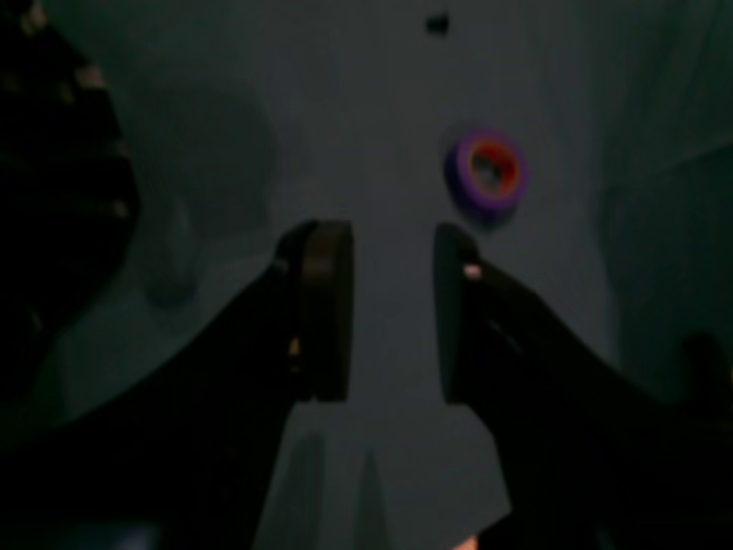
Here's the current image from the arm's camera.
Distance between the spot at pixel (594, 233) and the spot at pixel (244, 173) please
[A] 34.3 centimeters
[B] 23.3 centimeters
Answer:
B
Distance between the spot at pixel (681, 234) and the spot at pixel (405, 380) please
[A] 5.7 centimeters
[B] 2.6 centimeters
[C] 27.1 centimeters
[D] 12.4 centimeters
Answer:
C
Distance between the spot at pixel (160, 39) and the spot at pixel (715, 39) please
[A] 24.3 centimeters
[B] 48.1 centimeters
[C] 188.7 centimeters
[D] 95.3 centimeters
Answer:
B
